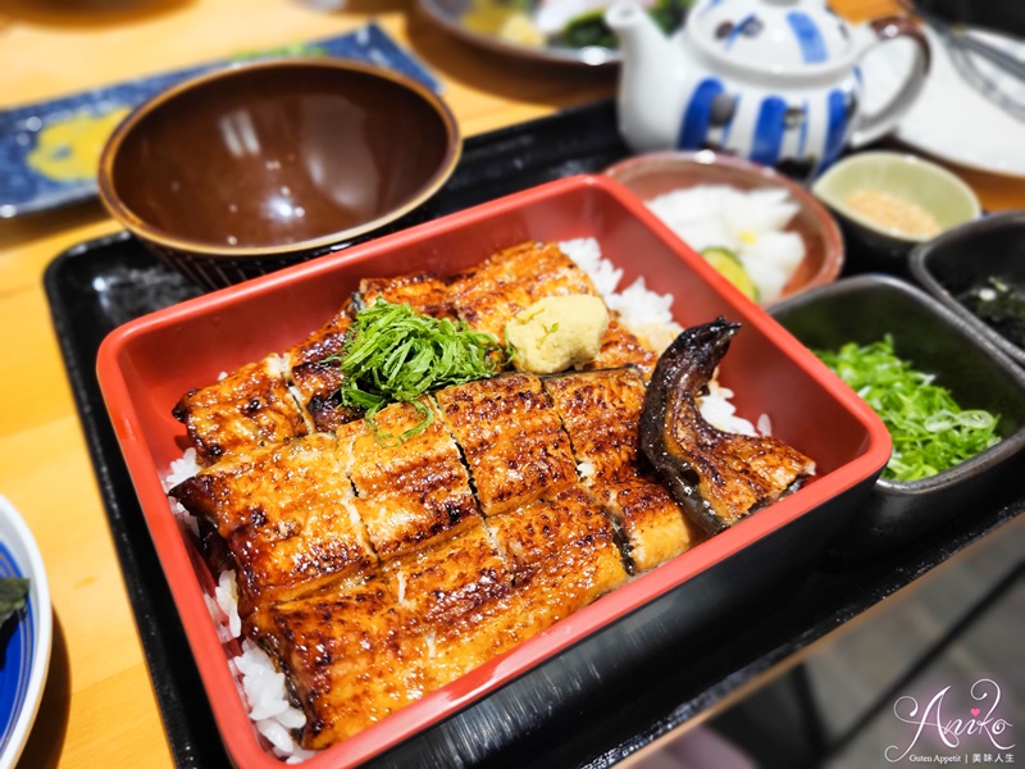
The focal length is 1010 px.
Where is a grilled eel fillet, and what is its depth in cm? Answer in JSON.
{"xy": [433, 542], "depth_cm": 28.5}
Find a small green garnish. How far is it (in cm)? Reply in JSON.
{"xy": [912, 410], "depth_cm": 36.2}
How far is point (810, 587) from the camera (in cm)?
32.6
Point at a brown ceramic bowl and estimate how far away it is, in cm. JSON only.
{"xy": [276, 163], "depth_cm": 42.2}
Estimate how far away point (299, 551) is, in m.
0.27
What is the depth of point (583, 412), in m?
0.31
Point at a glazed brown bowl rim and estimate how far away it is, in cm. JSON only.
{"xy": [295, 246], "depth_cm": 34.2}
